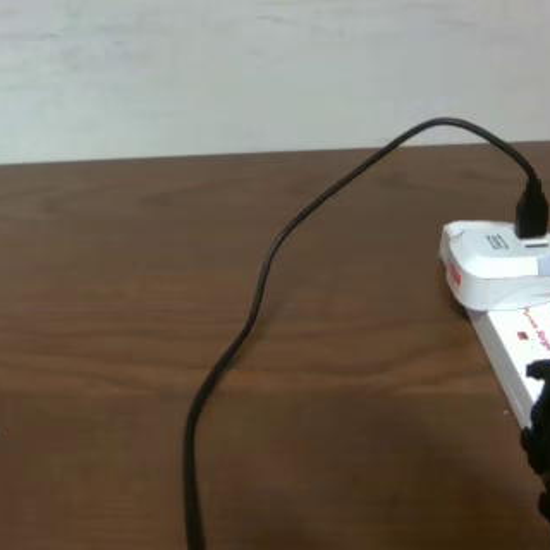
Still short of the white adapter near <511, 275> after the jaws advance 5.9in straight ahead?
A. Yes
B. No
A. Yes
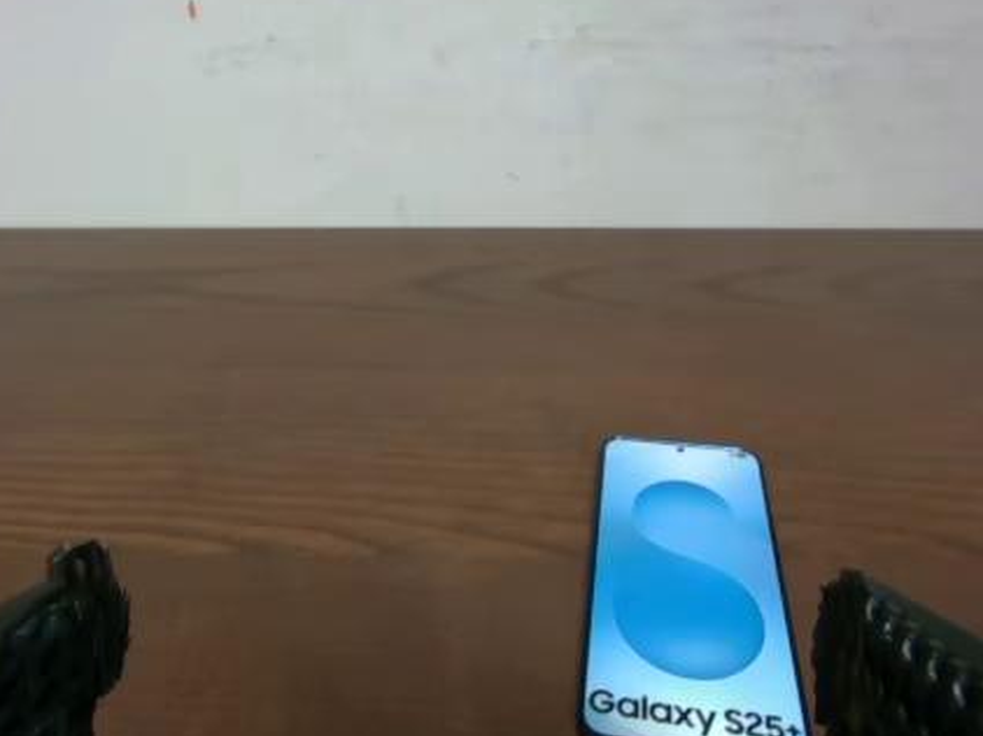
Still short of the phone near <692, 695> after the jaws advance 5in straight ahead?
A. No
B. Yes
A. No
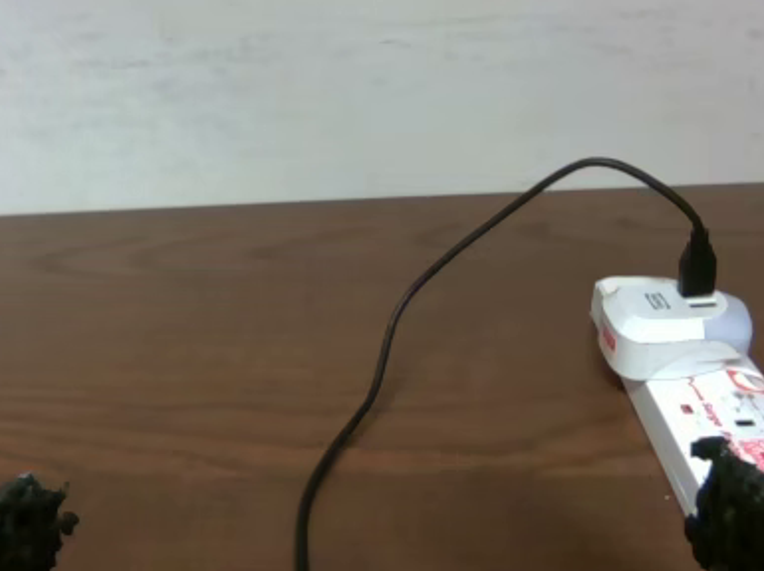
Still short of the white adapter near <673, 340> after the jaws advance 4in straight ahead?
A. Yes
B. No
A. Yes
